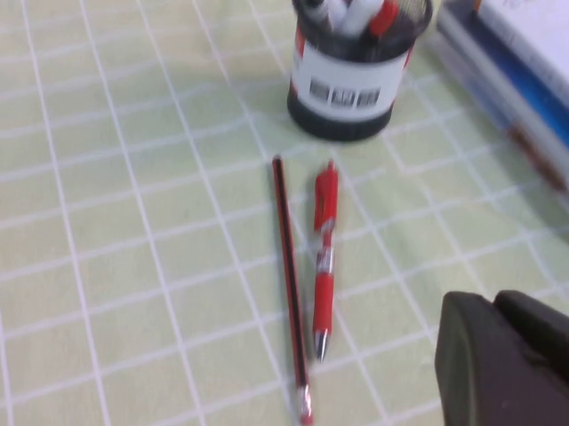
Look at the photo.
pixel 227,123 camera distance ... 41.3 cm.
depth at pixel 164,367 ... 31.1 cm.
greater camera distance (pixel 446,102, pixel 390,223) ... Pixel 446,102.
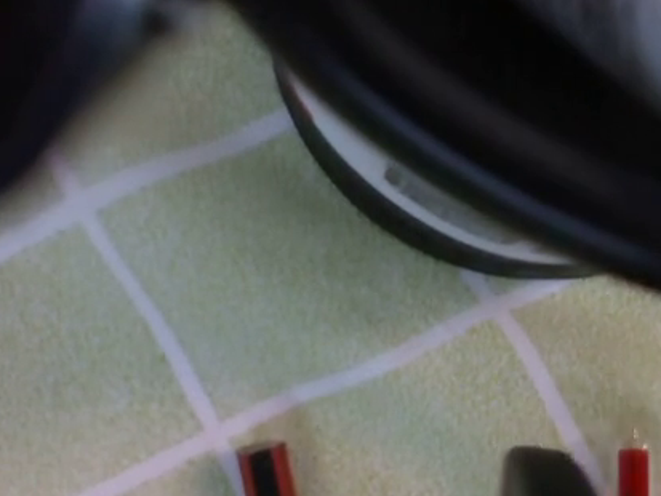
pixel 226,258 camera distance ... 14.4 cm.
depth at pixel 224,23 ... 14.5 cm.
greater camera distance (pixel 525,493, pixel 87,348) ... Pixel 87,348.
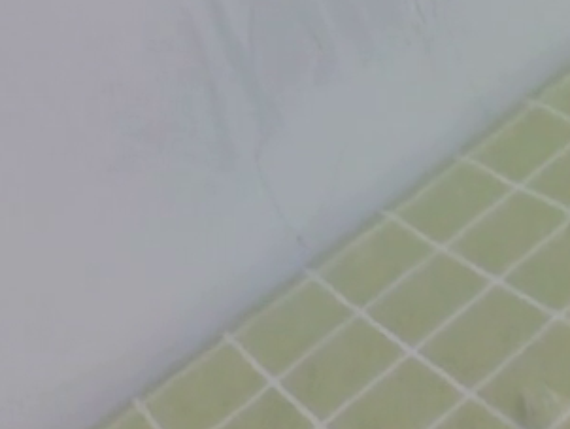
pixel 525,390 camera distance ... 42.4 cm.
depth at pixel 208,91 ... 50.0 cm.
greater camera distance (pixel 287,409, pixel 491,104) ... Pixel 491,104.
